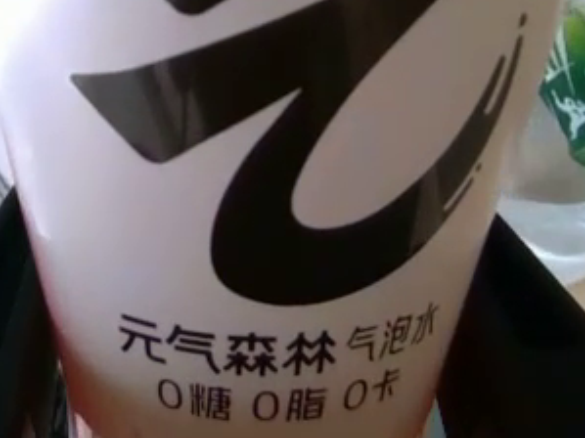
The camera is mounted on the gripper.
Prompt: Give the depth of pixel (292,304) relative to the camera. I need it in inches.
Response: 2.7

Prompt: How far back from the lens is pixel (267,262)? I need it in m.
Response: 0.065

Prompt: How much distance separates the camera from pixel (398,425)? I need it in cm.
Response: 8.7

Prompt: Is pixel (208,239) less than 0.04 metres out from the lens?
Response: No.

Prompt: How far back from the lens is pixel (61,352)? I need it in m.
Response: 0.086

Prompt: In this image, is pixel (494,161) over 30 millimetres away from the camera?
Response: Yes.

